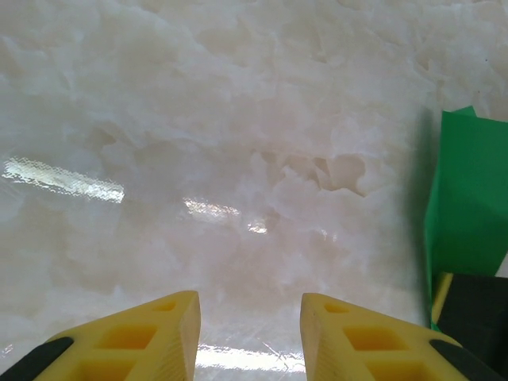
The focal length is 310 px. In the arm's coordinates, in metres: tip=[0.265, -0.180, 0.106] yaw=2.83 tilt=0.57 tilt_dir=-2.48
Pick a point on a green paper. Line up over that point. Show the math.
Green paper: pixel (466, 218)
Where the gripper would land: (196, 251)
Error right in the picture ≈ 0.188 m
Error up in the picture ≈ 0.019 m
Picture right, in the arm's axes = (cos(yaw), sin(yaw)) = (cos(2.83), sin(2.83)) = (-0.952, 0.307)
Picture up, in the arm's axes = (-sin(yaw), cos(yaw)) = (-0.307, -0.952)
Move = error right * picture right + error up * picture up = 0.188 * (-0.952, 0.307) + 0.019 * (-0.307, -0.952) = (-0.185, 0.040) m
Target = tip + move = (0.265, -0.180) + (-0.185, 0.040) = (0.080, -0.140) m
Length of the move = sqrt((-0.185)^2 + 0.040^2) = 0.189 m
Already lined up (within 0.02 m)? 0.189 >= 0.02, so no
